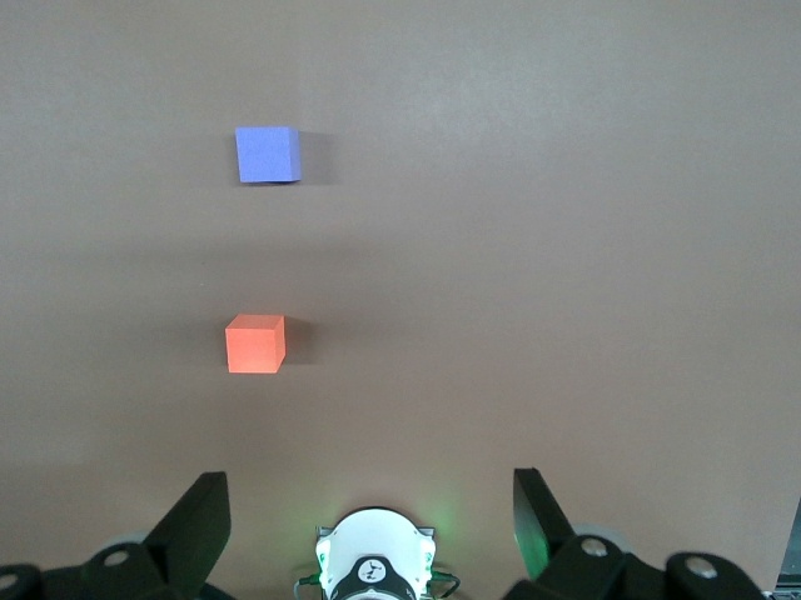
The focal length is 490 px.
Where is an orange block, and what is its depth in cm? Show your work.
Location: (254, 336)
Edge pixels: (255, 315), (255, 373)
Size in the image = 373 - 315 = 58 px
Physical size ≈ 7.7 cm
Depth = focal length * physical size / size in the image = 490 * 7.7 / 58 = 65.1 cm
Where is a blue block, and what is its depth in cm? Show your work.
Location: (268, 150)
Edge pixels: (238, 154), (299, 154)
Size in the image = 299 - 238 = 61 px
Physical size ≈ 6.9 cm
Depth = focal length * physical size / size in the image = 490 * 6.9 / 61 = 55.4 cm
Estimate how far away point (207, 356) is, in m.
0.684
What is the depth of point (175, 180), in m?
0.615
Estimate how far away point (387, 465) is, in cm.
73.7
